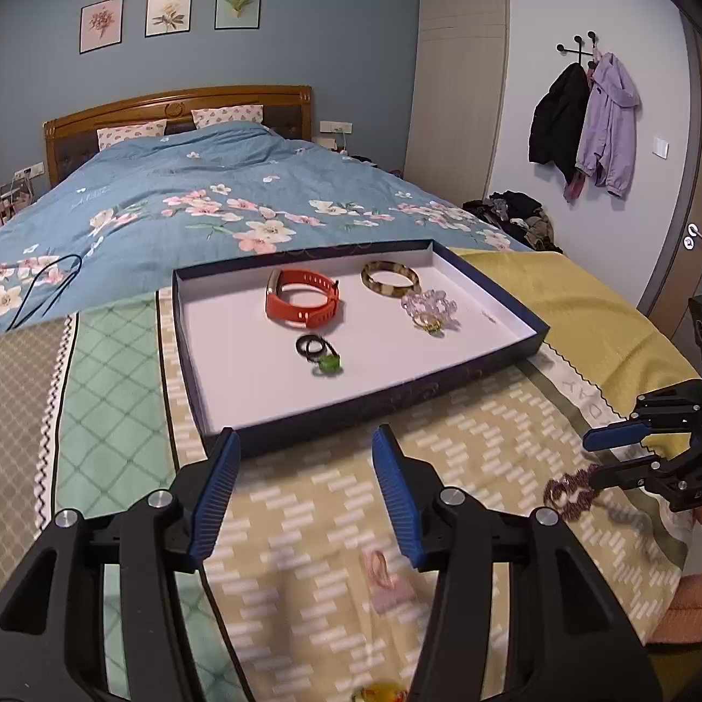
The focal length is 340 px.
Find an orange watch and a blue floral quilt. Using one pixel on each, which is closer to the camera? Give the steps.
Orange watch: pixel (312, 316), depth ≈ 26.0 cm
Blue floral quilt: pixel (153, 206), depth ≈ 64.1 cm
Compare the depths: 26.0 < 64.1
Answer: orange watch
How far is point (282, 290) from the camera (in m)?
0.316
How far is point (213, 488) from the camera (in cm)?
8.7
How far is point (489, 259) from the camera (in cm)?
40.9
